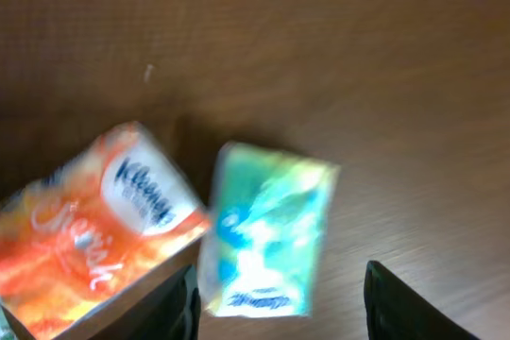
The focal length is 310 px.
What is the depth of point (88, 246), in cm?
11.7
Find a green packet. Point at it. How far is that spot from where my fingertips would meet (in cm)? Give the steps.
Where the fingertips would meet: at (280, 279), depth: about 9.5 cm
Green packet: at (273, 184), depth: about 13.7 cm
Forward = object depth - fingertip depth = 13.7 - 9.5 = 4.2 cm
Right of the fingertips: about -0.3 cm
Down from the fingertips: about -2.7 cm
Total distance = sqrt(forward^2 + right^2 + down^2) = sqrt(4.2^2 + (-0.3)^2 + (-2.7)^2) = 5.0 cm
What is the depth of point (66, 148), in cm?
13.7
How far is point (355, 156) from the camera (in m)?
0.184
